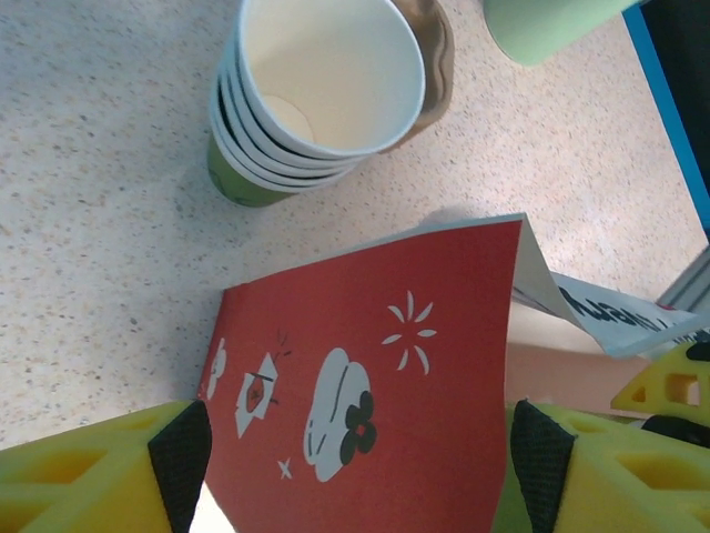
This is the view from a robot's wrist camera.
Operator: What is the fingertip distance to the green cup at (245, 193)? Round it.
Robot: 21 centimeters.
